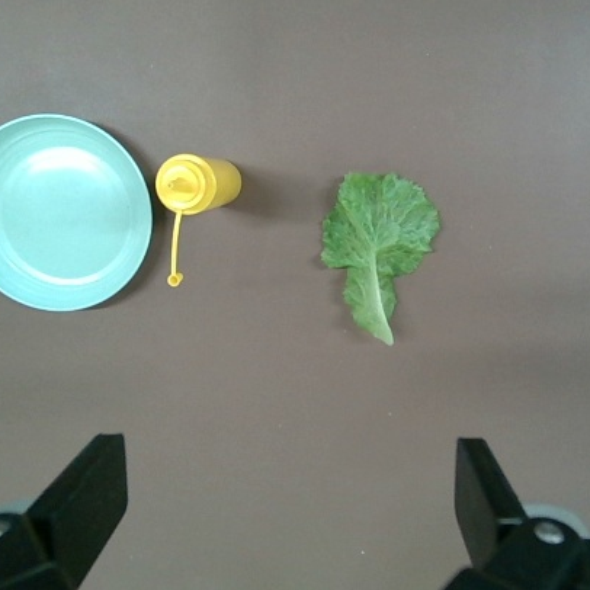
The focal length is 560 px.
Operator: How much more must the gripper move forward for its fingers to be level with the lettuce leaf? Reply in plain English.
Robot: 16.1 inches.
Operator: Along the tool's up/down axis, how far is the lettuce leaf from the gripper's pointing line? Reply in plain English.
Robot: Target offset 1.5 inches up.
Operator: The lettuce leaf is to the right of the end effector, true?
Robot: Yes
